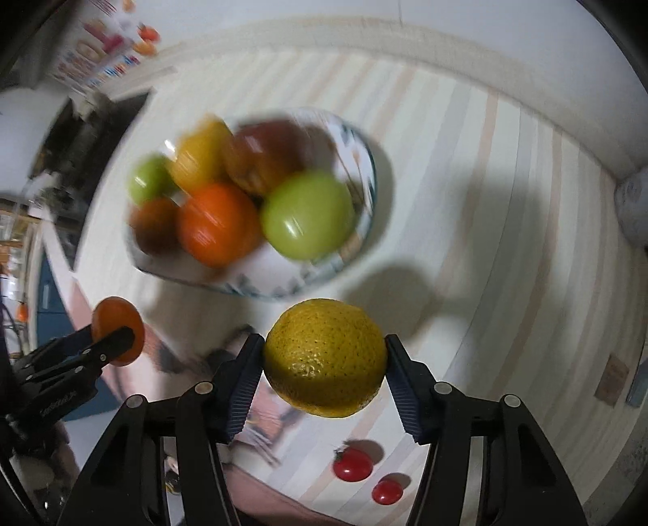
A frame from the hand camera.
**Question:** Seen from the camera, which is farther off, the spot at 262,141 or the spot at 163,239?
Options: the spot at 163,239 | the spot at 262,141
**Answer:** the spot at 163,239

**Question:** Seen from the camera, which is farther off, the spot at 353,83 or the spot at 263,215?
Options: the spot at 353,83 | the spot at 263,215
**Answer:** the spot at 353,83

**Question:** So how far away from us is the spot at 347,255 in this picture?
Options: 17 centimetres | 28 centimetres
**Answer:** 17 centimetres

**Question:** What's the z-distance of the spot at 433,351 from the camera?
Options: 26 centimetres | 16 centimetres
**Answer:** 16 centimetres

